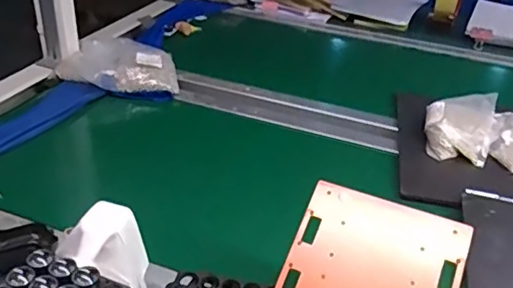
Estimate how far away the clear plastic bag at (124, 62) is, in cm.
109.8
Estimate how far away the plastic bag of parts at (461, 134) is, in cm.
94.4
